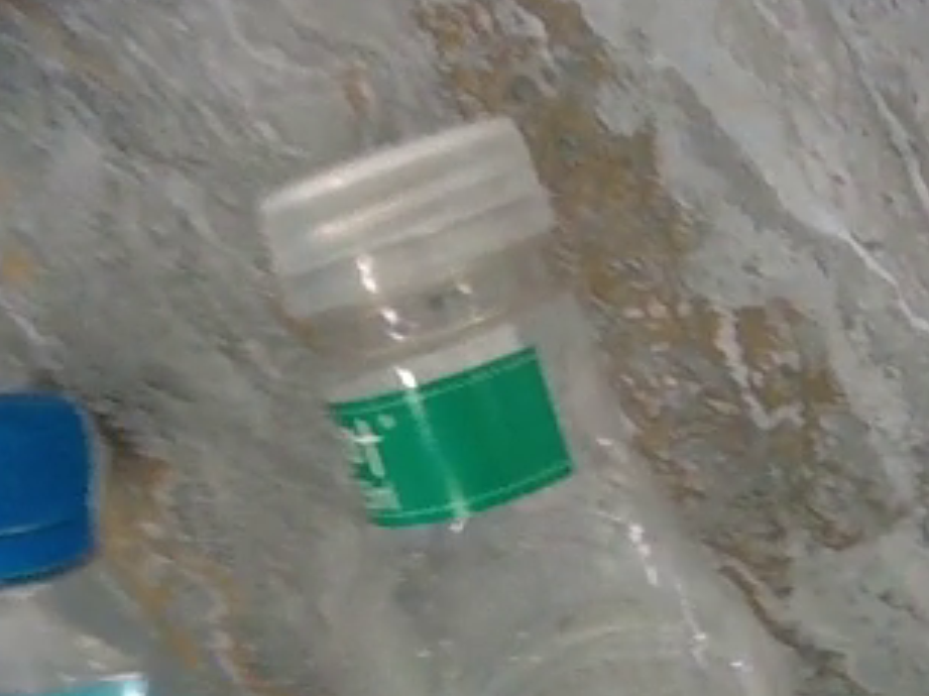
(1) If the blue-capped Fiji bottle at (13, 667) were nudged slightly leftward in the image, would it get farther sideways from the white cap at (388, 222)?
A: yes
B: no
Solution: A: yes
(2) Seen from the camera, which direction should I sweep my arm to get from the white cap at (388, 222) over to the blue-capped Fiji bottle at (13, 667): right or left?
A: right
B: left
Solution: B: left
(3) In image coordinates where y increases downward, which object has the smaller y value: the white cap at (388, 222) or the blue-capped Fiji bottle at (13, 667)?
A: the white cap
B: the blue-capped Fiji bottle
Solution: A: the white cap
